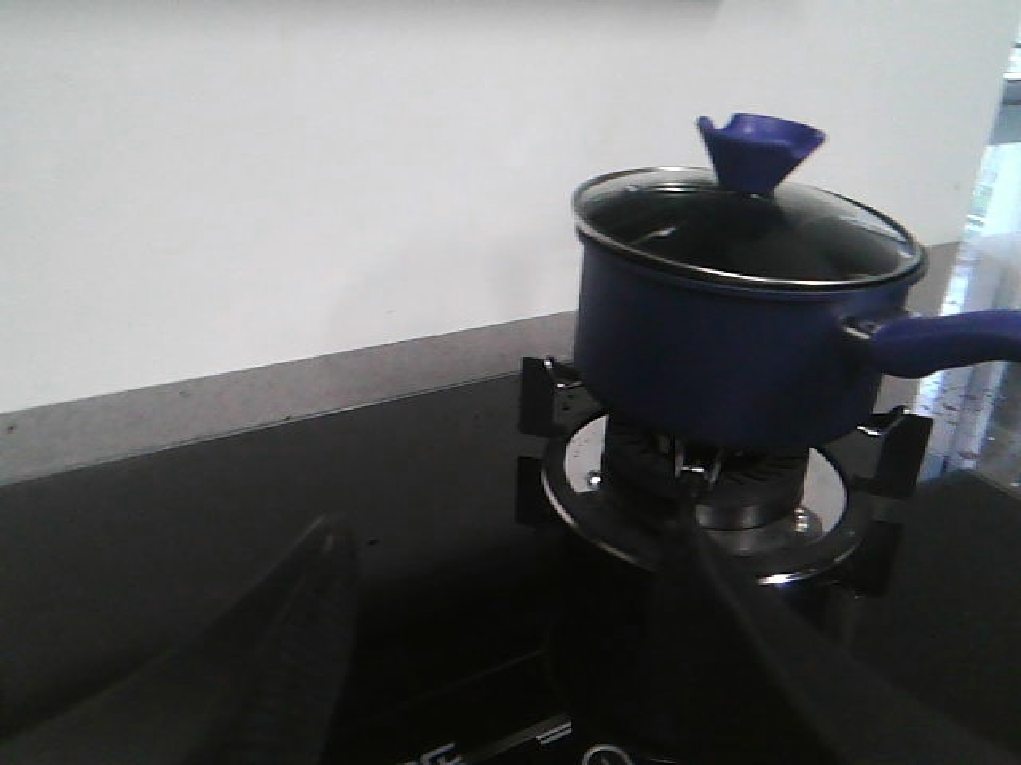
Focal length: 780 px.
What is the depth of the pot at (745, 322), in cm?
36.4
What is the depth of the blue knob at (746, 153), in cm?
35.1
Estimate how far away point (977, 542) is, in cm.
39.6
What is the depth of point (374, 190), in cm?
57.3
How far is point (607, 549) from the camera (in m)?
0.39
